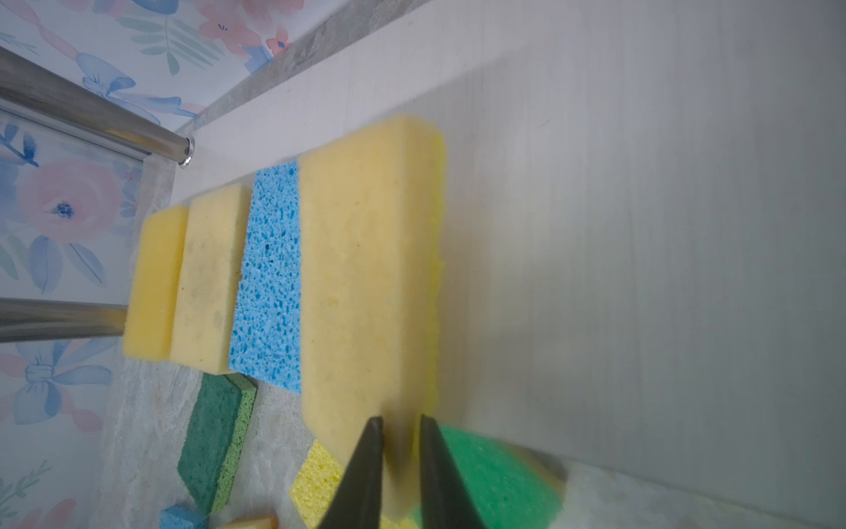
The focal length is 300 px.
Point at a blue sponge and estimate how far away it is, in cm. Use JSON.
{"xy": [265, 325], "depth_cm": 17.0}
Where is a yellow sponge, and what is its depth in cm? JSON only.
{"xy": [148, 331], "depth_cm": 22.9}
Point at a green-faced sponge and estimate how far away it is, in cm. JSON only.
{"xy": [207, 467], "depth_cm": 28.5}
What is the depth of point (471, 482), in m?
0.158
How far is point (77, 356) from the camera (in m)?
0.512
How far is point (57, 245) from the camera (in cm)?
50.7
